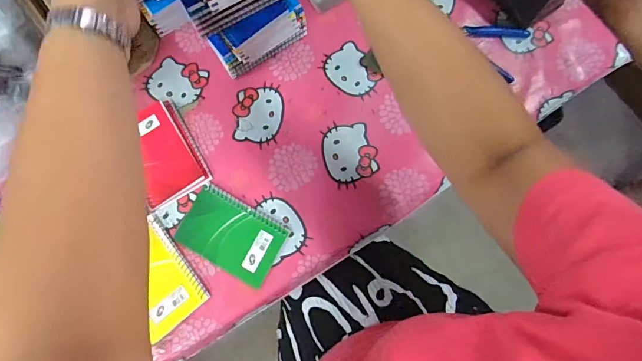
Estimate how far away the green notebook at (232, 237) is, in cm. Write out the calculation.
Endpoints: (187, 211), (274, 263)
True span ≈ 13.3 cm
Span in the image = sqrt((274 - 187)^2 + (263 - 211)^2) = 101 px
Focal length ≈ 400 px
Depth = focal length * true span / span in the image = 400 * 13.3 / 101 = 52.7 cm
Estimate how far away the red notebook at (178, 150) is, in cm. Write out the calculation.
Endpoints: (140, 110), (184, 195)
True span ≈ 13.3 cm
Span in the image = sqrt((184 - 140)^2 + (195 - 110)^2) = 96 px
Depth = focal length * true span / span in the image = 400 * 13.3 / 96 = 55.4 cm
